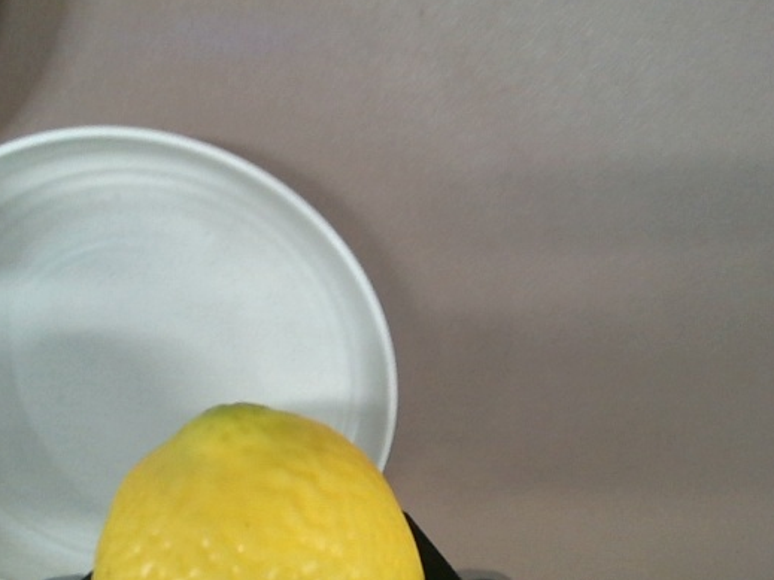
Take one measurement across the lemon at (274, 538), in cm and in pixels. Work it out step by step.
True span ≈ 6.1 cm
Edge pixels: (100, 538), (412, 538)
Apparent span = 412 − 100 = 312 px
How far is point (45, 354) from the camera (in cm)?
22.7
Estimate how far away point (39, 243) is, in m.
0.214
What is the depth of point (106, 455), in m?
0.240
